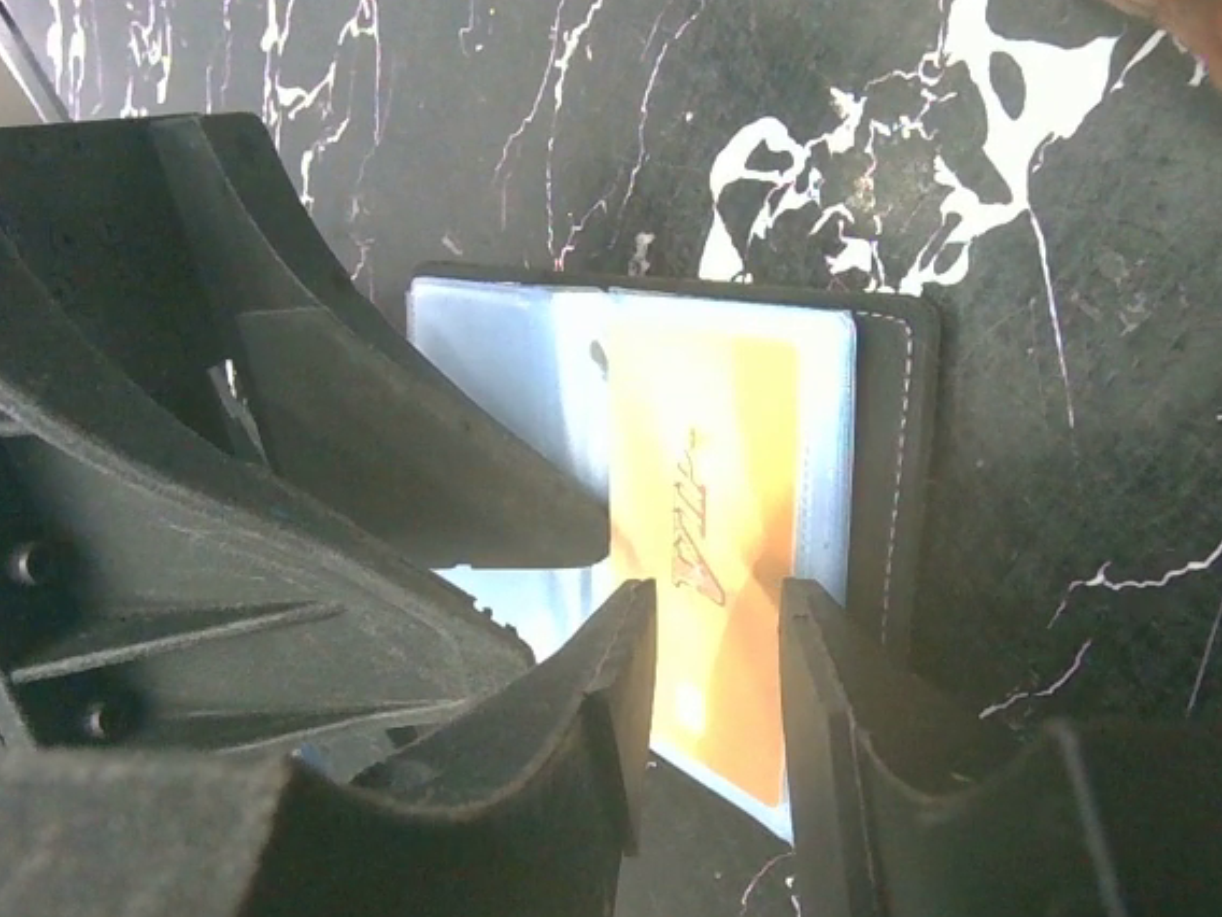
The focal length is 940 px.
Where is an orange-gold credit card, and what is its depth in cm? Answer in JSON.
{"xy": [698, 382], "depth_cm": 17.0}
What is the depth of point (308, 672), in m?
0.155
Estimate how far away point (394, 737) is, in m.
0.158
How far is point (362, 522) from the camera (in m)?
0.207
